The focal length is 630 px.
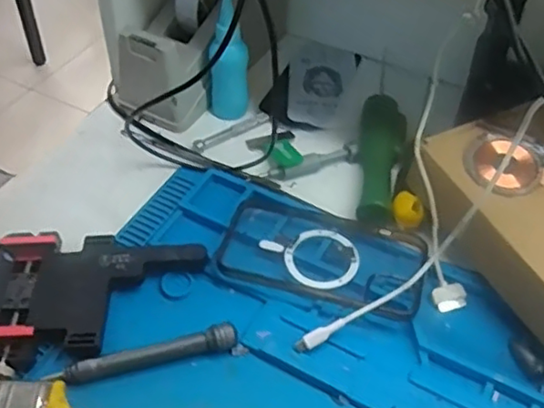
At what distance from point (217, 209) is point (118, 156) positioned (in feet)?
0.34

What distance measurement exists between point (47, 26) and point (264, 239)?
2109 millimetres

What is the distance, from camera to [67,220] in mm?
501

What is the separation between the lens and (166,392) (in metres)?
0.42

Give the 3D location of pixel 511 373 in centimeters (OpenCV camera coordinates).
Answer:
(15.8, 11.2, 42.3)

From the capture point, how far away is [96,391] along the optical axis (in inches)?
16.19

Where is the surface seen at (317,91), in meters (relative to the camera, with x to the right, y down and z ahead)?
(0.046, -0.113, 0.633)

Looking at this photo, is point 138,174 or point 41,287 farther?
point 138,174

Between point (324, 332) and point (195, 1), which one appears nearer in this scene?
point (324, 332)

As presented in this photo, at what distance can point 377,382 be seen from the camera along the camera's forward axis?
414 millimetres

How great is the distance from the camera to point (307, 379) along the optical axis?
416 mm

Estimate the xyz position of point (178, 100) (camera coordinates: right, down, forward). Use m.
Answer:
(-0.085, -0.094, 0.567)

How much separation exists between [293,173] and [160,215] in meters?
0.12

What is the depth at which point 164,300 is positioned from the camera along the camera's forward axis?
45.8cm

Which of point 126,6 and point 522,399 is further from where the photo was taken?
point 126,6

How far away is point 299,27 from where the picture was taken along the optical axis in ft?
2.30

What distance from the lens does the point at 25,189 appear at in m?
0.53

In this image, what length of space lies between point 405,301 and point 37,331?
0.835 feet

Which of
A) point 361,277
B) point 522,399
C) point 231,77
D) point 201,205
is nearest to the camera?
point 522,399

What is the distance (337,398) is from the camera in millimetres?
411

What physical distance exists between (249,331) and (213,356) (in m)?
0.03

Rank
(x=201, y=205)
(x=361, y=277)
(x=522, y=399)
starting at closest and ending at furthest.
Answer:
(x=522, y=399) < (x=361, y=277) < (x=201, y=205)

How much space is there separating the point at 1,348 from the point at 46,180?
0.552ft
